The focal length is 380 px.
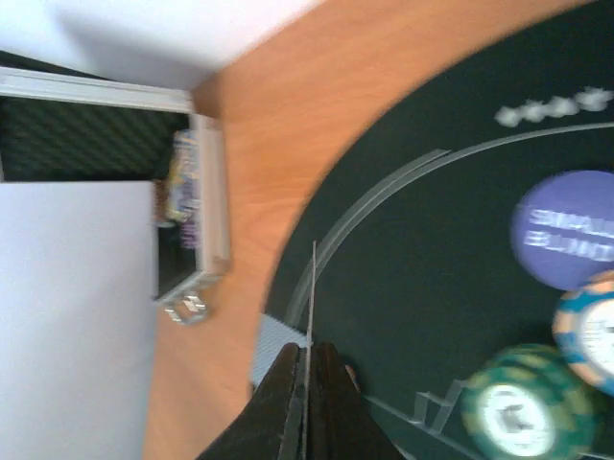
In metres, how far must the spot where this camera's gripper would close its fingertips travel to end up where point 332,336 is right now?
0.175

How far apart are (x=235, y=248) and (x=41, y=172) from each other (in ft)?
1.070

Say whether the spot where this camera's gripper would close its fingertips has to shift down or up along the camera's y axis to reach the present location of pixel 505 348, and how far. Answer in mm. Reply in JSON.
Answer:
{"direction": "down", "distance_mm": 19}

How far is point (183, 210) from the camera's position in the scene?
46.7 cm

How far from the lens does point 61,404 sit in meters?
0.633

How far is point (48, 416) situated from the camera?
62.3cm

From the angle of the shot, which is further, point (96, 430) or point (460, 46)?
point (96, 430)

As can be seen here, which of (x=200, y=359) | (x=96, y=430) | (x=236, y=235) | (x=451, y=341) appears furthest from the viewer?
(x=96, y=430)

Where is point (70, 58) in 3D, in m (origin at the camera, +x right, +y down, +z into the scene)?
(-0.323, -0.232, 0.506)

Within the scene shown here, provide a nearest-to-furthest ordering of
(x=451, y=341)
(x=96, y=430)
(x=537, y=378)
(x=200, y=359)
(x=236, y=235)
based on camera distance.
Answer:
(x=537, y=378), (x=451, y=341), (x=236, y=235), (x=200, y=359), (x=96, y=430)

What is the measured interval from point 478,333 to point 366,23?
0.700 feet

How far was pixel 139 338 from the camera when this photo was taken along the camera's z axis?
0.689 metres

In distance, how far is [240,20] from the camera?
36.5 centimetres

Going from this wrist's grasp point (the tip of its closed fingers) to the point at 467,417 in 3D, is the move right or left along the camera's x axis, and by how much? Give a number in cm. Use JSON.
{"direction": "right", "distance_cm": 6.8}

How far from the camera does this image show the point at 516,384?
14.3 cm

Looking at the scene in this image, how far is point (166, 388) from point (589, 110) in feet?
2.081

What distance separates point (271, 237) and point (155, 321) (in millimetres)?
461

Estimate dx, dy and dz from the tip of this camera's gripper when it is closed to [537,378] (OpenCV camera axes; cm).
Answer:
(8.5, 2.2, 4.4)

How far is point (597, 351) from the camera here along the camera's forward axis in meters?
0.128

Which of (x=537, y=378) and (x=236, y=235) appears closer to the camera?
(x=537, y=378)

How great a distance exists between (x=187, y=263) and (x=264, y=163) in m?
0.167

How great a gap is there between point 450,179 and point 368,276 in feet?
0.260

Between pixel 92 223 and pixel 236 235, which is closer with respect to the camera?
pixel 236 235

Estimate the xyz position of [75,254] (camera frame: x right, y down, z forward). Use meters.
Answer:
(-0.386, 0.042, 0.620)

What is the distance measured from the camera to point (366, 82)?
25.6 cm

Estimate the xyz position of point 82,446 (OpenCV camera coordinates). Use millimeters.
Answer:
(-398, 383, 656)

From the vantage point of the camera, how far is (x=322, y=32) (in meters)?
0.304
